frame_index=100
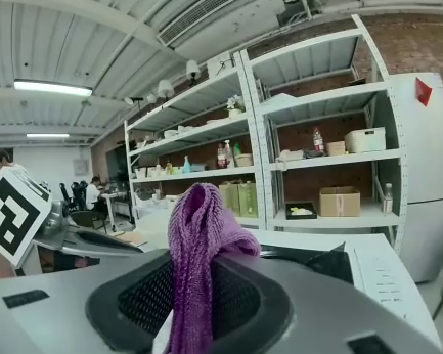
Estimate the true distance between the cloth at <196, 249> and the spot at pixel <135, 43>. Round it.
2.6 m.
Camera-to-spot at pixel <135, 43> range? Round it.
1.5 m.
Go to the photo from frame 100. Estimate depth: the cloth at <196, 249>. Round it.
0.1 m.
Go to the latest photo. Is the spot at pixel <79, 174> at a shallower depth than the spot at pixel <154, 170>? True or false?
False.
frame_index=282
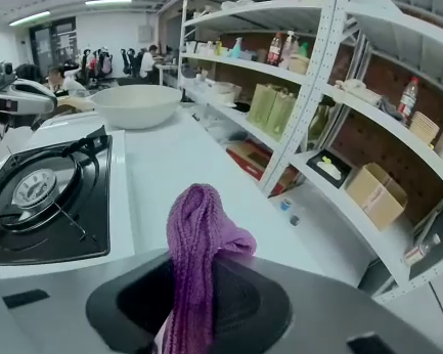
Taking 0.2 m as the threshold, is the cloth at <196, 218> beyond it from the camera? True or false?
False.
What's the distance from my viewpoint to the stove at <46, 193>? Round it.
0.1 m.
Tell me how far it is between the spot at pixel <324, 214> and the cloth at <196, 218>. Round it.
1.4 m.
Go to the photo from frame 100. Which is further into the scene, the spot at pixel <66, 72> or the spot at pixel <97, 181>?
The spot at pixel <97, 181>.
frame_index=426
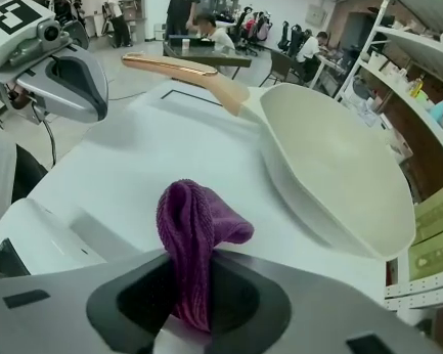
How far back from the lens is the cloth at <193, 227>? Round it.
0.1 m.
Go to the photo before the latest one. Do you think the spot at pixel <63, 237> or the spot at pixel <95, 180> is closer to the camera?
The spot at pixel <63, 237>.
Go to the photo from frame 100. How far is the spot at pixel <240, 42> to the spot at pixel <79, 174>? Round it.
6.1 m.
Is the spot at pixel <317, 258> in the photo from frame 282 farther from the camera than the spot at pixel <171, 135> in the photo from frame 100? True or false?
False.
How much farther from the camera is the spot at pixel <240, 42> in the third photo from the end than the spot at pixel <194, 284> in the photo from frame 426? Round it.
1.5 m.
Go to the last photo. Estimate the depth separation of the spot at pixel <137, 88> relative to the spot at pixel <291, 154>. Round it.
1.4 m.
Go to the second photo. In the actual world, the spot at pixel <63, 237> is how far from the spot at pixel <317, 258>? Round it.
1.2 m.
